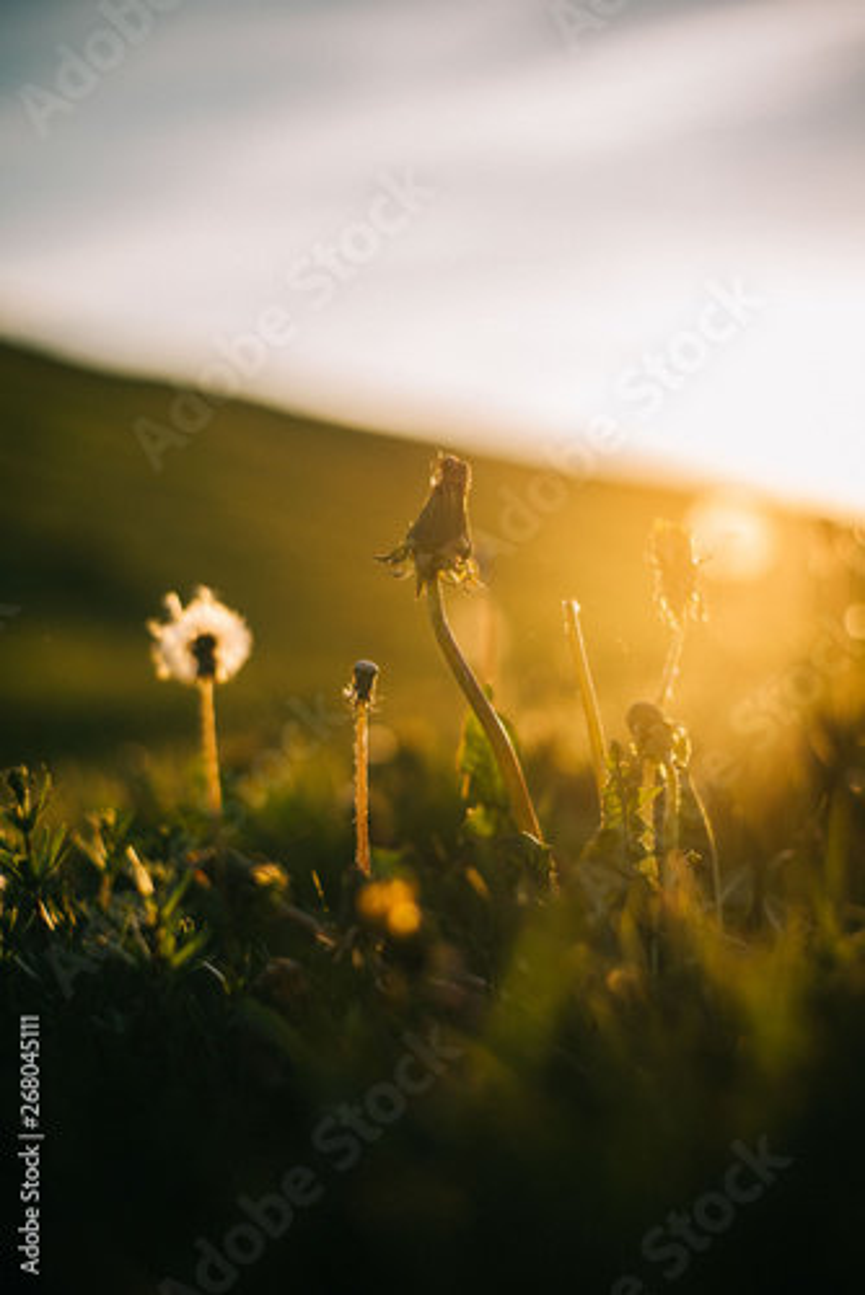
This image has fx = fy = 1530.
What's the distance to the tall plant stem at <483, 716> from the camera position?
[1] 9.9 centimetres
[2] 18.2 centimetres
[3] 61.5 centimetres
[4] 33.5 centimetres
4

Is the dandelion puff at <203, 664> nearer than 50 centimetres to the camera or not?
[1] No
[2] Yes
2

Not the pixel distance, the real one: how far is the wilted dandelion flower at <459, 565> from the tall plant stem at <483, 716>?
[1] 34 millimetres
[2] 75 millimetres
1

